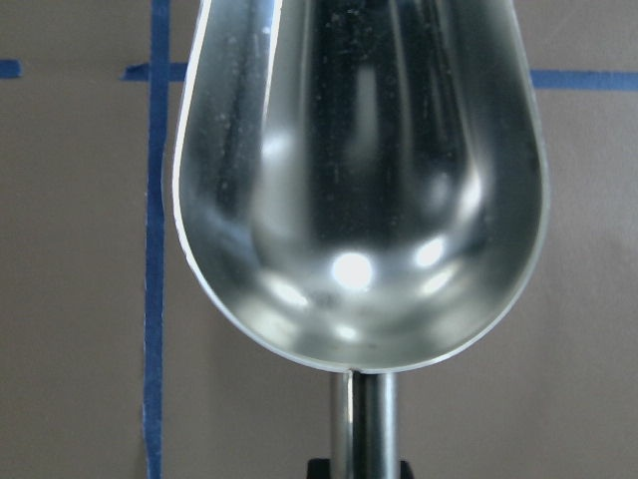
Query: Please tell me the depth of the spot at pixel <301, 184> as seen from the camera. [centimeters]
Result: About 13.8 cm.
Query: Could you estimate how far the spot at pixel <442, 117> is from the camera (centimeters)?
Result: About 14.1 cm.
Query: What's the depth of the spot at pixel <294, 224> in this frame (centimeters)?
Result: About 13.5 cm.
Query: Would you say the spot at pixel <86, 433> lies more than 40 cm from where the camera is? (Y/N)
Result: N.
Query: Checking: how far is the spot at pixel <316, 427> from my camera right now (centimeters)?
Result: About 24.8 cm.
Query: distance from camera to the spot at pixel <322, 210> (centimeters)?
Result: About 13.7 cm.
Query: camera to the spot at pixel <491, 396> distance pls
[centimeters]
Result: About 25.0 cm.
